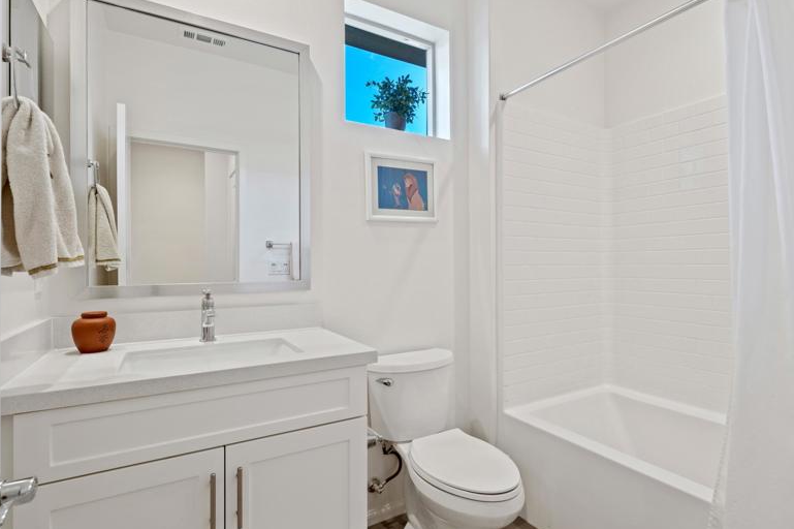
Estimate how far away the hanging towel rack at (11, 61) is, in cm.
84.0
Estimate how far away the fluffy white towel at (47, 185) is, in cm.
83.1
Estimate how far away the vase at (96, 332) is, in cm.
130.3
